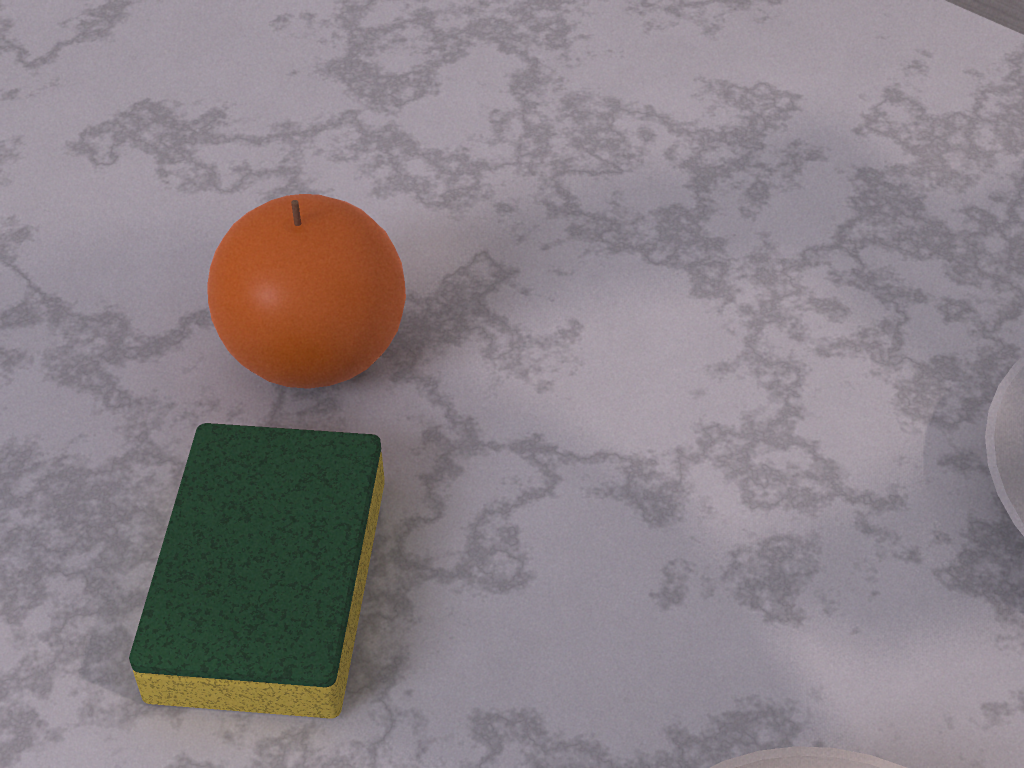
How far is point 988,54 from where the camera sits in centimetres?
76.0

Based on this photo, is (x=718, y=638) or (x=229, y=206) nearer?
(x=718, y=638)

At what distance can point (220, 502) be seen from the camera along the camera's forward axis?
555 mm

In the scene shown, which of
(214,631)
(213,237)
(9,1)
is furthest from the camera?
(9,1)

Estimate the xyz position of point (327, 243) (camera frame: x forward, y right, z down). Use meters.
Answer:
(0.582, -0.065, -0.049)

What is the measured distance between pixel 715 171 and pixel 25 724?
36.1 centimetres

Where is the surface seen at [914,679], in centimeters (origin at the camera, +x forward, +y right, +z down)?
(53.6, 13.0, 9.6)

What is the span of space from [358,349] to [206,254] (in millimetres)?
115

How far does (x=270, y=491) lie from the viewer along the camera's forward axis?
558 millimetres

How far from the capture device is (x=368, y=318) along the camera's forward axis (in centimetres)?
58.7

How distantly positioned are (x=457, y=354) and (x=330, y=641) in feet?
0.504

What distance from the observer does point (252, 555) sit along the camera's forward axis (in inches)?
21.25

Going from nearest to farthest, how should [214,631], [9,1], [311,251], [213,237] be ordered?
[214,631] < [311,251] < [213,237] < [9,1]

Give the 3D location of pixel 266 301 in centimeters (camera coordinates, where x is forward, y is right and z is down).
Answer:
(57.7, -8.6, -2.9)

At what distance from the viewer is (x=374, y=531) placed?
57.3cm

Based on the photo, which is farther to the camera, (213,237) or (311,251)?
(213,237)

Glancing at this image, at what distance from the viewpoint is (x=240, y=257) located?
584 mm

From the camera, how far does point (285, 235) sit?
58.3 centimetres

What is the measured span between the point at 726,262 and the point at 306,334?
18.4cm

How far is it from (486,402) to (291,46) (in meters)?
0.241

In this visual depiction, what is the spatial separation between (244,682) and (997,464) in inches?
10.33

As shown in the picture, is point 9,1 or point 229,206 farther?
point 9,1

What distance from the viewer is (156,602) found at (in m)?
0.528
